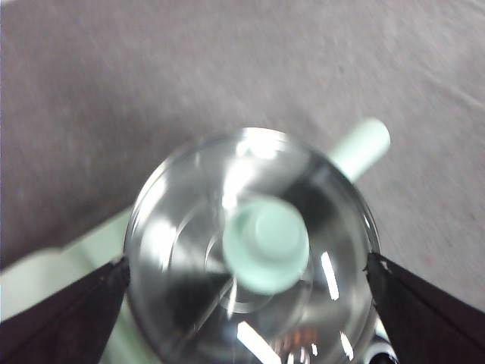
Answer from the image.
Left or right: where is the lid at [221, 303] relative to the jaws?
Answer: Left.
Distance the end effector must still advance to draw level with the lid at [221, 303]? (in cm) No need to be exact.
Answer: 8 cm.
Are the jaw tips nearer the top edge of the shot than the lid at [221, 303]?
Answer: Yes.
